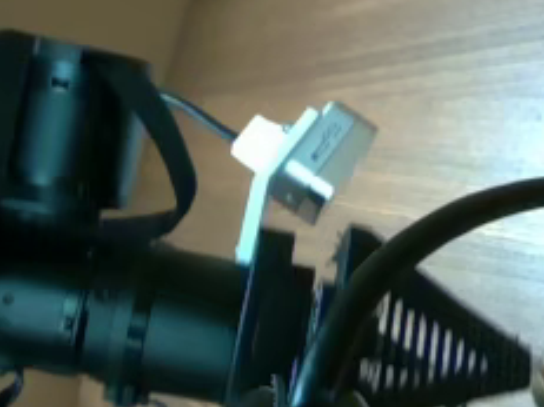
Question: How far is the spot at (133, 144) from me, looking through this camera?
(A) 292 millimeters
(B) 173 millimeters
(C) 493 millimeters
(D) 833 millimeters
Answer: A

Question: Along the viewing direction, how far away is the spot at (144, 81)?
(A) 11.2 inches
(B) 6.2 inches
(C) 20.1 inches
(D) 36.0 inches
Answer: A

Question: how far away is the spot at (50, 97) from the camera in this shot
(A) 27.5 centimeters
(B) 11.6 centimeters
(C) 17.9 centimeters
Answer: A

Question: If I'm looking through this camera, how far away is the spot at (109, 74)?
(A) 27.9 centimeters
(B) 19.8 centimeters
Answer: A

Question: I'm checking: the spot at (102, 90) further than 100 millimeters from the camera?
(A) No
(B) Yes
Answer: B

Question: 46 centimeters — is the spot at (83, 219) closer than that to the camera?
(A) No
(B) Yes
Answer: B

